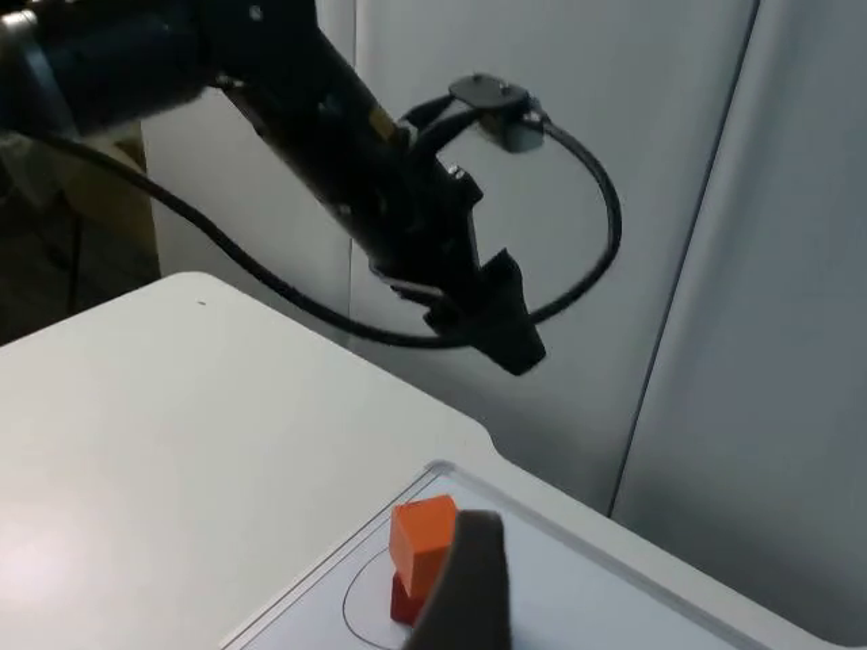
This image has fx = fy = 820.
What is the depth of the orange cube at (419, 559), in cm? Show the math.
Real size: about 7.4 cm
Edges: (416, 598), (425, 499)
Size in the image = sqrt((425 - 416)^2 + (598 - 499)^2) = 99 px
Distance from the camera = focal length * real size / size in the image = 820 * 7.4 / 99 = 61.3 cm
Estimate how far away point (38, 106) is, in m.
0.321
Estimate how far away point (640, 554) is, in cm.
76.9
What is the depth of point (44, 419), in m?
0.843
